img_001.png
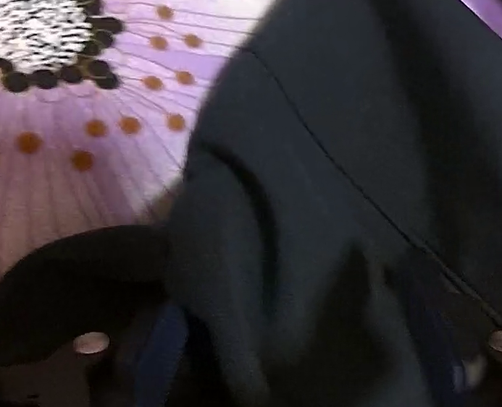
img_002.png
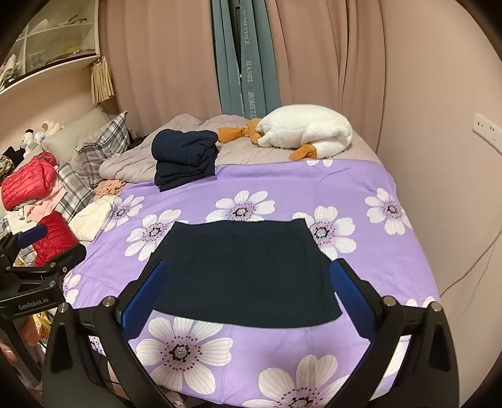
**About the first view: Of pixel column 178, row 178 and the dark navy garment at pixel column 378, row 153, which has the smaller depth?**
pixel column 178, row 178

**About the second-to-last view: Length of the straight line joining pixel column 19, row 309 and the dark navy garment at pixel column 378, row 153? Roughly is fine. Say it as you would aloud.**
thirteen centimetres

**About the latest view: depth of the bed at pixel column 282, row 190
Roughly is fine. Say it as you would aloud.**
seventy-seven centimetres

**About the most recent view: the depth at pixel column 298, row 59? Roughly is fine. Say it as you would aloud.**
one hundred three centimetres

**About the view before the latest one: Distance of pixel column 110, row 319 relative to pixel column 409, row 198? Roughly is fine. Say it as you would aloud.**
eleven centimetres

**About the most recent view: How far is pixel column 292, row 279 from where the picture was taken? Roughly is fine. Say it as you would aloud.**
forty-five centimetres

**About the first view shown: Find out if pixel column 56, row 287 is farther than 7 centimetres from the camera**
yes

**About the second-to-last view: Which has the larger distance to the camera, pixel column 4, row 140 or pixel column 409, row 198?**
pixel column 409, row 198

